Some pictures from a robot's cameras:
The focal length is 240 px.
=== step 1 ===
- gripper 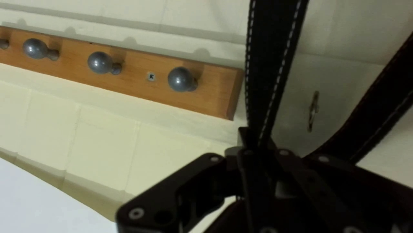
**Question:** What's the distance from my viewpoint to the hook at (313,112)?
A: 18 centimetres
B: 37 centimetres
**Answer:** A

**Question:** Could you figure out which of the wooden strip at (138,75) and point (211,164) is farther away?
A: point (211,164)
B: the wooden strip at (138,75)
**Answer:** B

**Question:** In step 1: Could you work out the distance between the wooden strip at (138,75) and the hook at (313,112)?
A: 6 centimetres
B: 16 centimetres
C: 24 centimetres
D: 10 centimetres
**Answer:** B

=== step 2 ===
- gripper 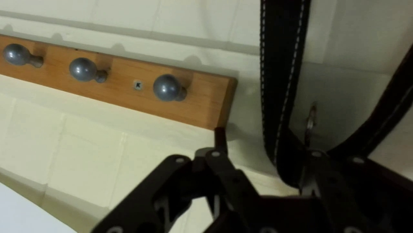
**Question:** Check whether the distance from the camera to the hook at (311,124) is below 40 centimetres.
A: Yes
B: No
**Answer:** A

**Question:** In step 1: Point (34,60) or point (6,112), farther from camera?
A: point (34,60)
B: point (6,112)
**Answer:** B

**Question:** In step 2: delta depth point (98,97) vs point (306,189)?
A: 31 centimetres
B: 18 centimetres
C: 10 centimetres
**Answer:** C

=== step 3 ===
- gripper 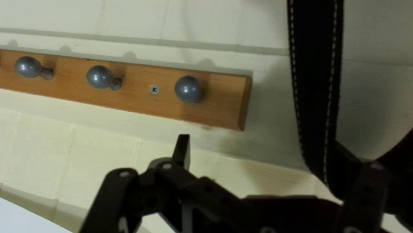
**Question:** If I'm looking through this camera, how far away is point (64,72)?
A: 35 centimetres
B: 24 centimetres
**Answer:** B

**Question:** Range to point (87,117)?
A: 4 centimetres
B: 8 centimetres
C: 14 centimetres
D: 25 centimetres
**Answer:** D

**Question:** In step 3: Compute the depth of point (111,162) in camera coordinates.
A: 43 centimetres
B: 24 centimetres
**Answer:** B

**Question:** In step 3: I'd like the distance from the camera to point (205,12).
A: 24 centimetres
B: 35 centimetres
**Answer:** A

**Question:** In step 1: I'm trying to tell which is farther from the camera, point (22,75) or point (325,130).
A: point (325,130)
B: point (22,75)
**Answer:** B

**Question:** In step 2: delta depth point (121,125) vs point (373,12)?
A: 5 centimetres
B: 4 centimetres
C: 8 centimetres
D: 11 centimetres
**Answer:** A

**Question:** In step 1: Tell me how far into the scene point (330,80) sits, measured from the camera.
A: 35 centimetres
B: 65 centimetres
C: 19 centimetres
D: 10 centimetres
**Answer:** C

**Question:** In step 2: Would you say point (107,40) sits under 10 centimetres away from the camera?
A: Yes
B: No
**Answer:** B

